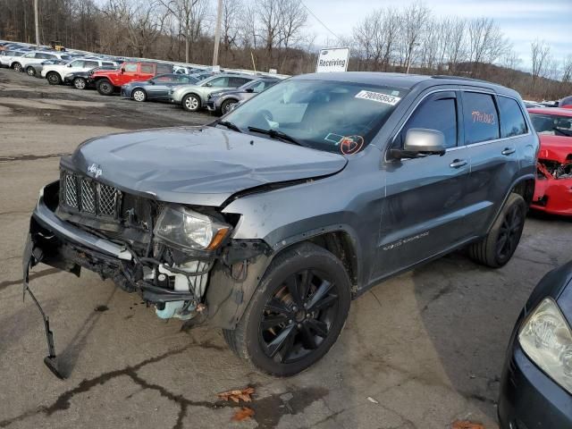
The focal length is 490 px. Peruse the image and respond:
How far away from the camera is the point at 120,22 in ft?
218

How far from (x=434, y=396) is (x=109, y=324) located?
219 cm

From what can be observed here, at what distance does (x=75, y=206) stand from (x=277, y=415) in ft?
5.73

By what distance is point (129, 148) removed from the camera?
3.02m

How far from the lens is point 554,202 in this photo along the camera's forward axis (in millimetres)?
7102

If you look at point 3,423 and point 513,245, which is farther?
point 513,245

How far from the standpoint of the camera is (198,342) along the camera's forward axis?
3293mm

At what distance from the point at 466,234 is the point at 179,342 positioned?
2.66 meters

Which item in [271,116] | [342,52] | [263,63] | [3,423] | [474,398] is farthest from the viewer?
[263,63]

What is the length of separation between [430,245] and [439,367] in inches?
38.6

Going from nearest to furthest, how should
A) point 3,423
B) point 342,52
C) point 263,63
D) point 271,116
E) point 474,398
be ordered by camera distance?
point 3,423 → point 474,398 → point 271,116 → point 342,52 → point 263,63

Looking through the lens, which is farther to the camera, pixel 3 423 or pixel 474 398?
pixel 474 398

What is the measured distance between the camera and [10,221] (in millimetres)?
5160

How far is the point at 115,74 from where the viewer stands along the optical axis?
25031 millimetres

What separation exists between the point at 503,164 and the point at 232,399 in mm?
3333

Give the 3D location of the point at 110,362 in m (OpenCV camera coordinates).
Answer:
(-1.07, 0.90, 2.99)

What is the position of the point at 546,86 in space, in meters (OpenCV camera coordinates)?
(26.77, -13.18, 50.44)

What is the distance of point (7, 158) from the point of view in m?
8.23

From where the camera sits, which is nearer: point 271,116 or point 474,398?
point 474,398

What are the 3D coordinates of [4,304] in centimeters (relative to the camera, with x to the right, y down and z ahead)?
(-200, 64, 348)

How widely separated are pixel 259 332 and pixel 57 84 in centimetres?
3060

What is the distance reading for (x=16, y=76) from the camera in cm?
3173

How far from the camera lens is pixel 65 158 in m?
3.24
